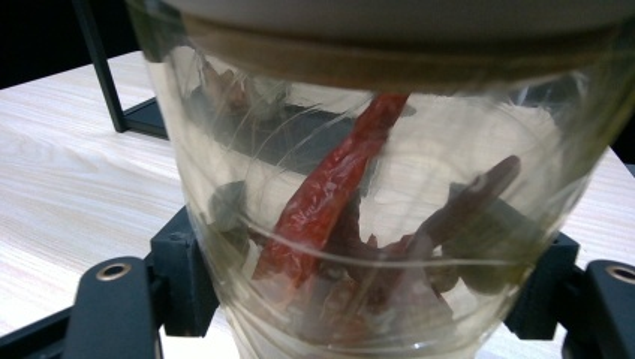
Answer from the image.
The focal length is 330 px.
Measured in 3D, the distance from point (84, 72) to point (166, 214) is 43.3 cm.
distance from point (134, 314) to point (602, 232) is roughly 33.8 cm
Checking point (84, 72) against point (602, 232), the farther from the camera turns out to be point (84, 72).
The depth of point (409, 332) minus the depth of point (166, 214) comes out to -20.1 cm.
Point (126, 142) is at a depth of 35.8 cm.
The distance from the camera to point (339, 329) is 6.5 cm.
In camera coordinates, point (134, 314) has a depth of 5.4 cm.
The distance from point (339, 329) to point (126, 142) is 37.0 cm.
